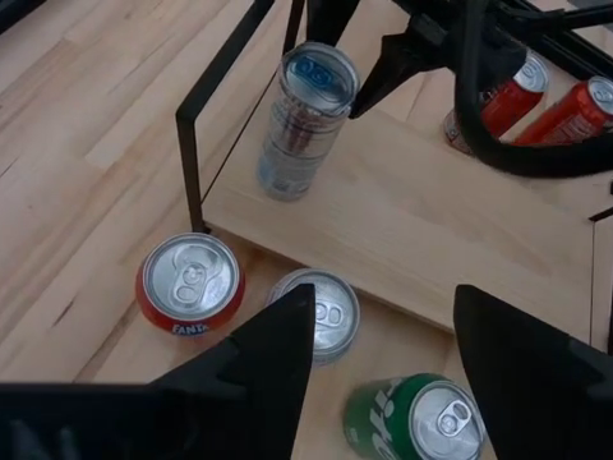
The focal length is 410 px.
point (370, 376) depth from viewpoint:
37.7 centimeters.
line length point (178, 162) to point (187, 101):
19.1 centimeters.
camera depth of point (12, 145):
38.5 centimeters.
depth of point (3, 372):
32.1 centimeters.
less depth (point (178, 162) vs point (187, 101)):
Point (187, 101).
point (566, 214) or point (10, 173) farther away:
Point (566, 214).
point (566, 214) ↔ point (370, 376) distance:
30.2 centimeters.
